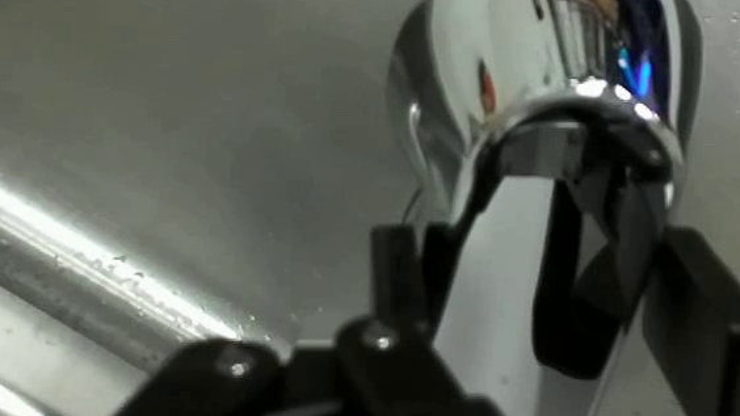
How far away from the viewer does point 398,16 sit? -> 47.1 cm
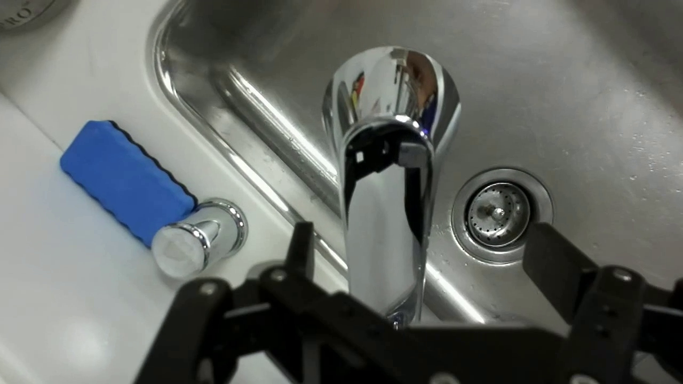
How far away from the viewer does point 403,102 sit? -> 14.8 cm
